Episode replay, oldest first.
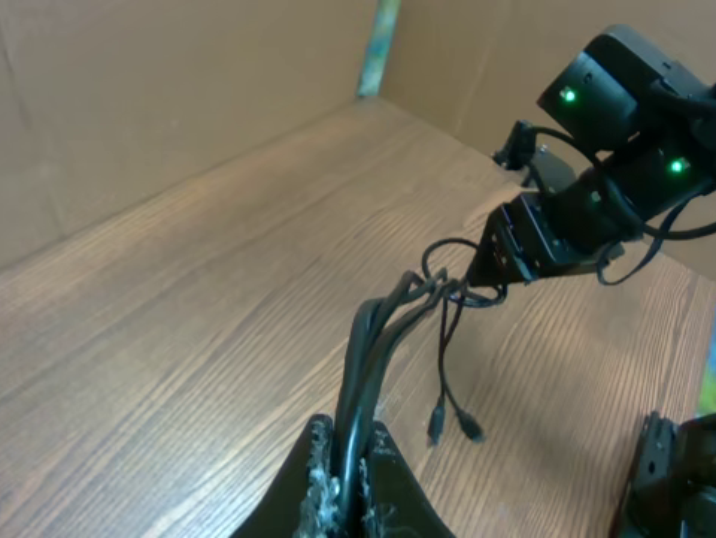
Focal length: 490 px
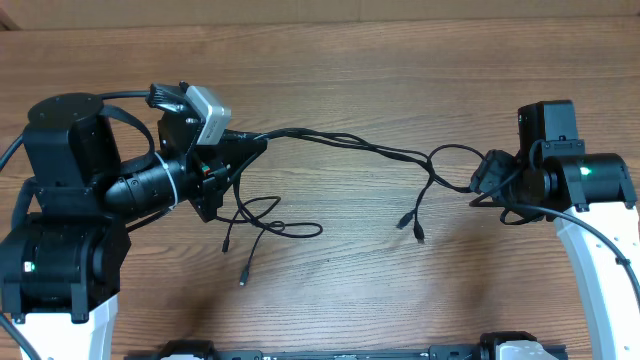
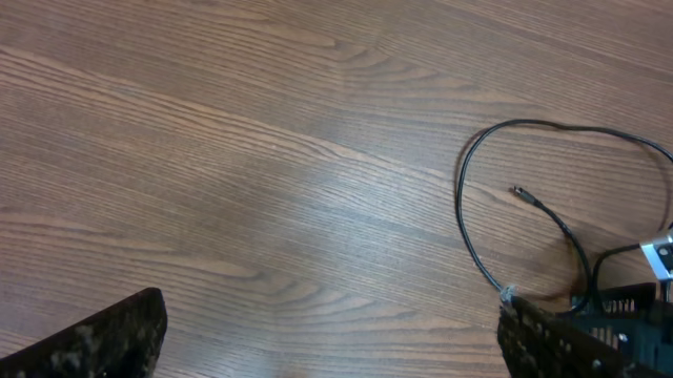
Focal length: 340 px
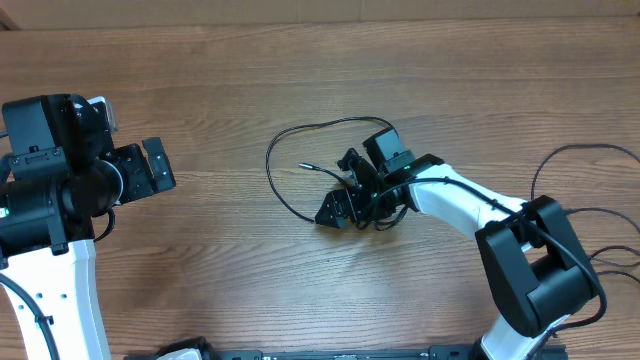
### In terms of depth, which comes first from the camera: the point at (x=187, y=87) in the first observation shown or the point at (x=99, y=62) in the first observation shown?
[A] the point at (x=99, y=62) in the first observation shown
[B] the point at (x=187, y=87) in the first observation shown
A

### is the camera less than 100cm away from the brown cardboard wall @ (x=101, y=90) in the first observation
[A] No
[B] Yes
B

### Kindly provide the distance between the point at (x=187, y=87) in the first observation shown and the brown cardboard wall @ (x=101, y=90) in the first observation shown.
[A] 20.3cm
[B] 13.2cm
B

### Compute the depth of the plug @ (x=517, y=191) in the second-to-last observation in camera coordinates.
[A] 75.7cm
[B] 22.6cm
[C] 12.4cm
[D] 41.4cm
D

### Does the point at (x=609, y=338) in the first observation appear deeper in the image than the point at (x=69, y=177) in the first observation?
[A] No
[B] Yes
B

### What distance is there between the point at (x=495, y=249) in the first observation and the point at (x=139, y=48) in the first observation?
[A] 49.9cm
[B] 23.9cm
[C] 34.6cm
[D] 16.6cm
A

